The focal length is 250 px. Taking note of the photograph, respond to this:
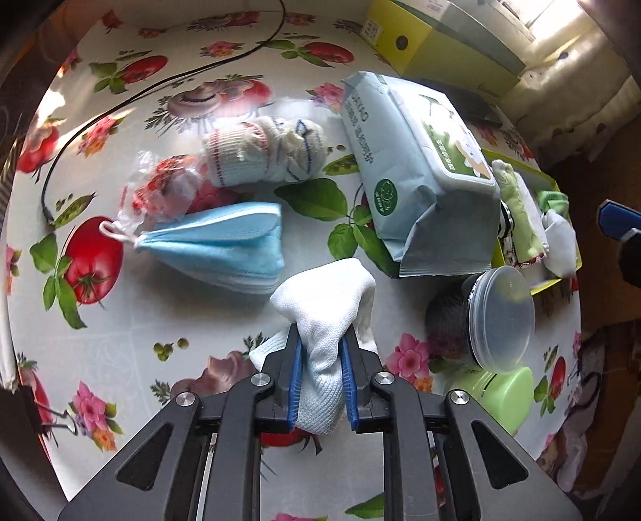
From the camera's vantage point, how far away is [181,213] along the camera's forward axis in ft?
0.435

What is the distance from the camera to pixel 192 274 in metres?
0.128

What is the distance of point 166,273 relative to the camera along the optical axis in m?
0.138

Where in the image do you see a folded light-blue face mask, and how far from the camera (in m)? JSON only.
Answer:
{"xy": [224, 249], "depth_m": 0.127}

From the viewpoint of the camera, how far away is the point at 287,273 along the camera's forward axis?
0.512 ft

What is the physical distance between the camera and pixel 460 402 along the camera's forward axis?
0.201ft

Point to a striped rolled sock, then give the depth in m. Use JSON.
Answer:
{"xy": [261, 152], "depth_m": 0.130}

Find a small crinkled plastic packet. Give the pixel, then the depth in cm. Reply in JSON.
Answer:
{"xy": [160, 190], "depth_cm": 12.3}

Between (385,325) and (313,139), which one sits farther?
(385,325)

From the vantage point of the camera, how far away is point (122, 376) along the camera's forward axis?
115mm

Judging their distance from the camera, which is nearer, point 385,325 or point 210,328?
point 210,328

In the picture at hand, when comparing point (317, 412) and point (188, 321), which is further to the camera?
point (188, 321)

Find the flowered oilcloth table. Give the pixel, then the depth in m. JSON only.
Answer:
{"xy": [168, 321], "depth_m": 0.132}

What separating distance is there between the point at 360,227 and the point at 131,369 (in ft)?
0.627

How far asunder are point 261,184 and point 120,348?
0.502 ft

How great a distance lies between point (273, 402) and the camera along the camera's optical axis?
0.237ft

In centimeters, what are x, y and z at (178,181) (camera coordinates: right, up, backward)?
(-8.5, 5.3, -12.5)

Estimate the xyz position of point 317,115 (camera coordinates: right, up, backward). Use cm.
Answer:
(-0.2, 14.0, -19.3)

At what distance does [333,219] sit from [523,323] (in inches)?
6.19

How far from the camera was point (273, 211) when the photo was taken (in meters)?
0.131
